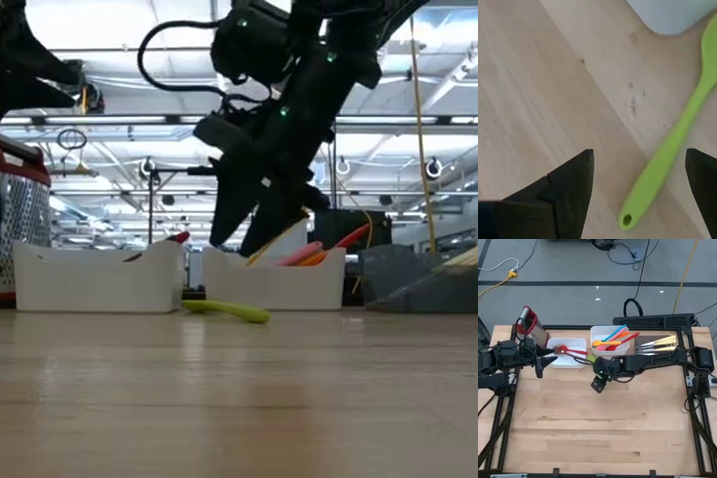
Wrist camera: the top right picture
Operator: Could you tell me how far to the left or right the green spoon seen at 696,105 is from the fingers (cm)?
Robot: Right: 5.0 centimeters.
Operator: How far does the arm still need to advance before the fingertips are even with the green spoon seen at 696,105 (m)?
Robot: About 0.065 meters.
